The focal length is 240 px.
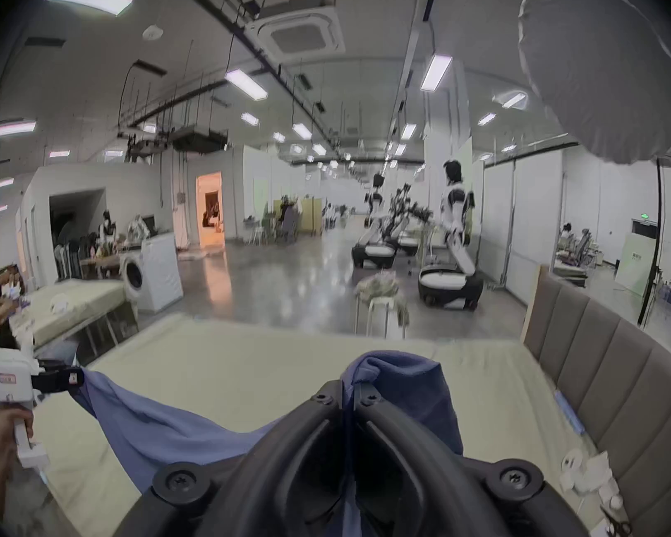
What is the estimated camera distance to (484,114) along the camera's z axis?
602.7cm

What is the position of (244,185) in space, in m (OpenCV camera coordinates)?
(-2.876, -2.652, 6.840)

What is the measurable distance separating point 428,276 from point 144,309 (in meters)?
3.389

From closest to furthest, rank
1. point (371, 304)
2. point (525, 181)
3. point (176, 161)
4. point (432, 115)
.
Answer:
point (371, 304)
point (525, 181)
point (432, 115)
point (176, 161)

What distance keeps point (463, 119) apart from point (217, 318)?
6.730 metres

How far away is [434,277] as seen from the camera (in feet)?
7.758

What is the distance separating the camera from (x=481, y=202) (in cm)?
357.7

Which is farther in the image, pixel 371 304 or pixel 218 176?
pixel 218 176

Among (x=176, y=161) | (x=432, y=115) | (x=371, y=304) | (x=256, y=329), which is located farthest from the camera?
(x=176, y=161)

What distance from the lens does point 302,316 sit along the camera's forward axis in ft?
7.763

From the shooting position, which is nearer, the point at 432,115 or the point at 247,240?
the point at 432,115

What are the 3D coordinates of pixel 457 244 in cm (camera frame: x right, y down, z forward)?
(129.7, -27.5, 228.7)

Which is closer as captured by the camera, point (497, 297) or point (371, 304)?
point (371, 304)

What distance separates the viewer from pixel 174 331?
1.038 meters

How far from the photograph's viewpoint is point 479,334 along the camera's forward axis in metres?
1.796

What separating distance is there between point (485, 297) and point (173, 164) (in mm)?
8846

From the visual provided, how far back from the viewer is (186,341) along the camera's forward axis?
954 millimetres

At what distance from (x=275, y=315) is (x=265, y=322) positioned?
6.51 inches

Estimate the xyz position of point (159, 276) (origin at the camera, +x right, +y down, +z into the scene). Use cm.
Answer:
(-212.1, 6.2, 233.7)

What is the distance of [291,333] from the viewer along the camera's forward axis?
1.076m

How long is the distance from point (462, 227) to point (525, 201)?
116.9cm

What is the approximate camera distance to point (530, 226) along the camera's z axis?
83.90 inches

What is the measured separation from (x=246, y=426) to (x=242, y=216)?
7.441m
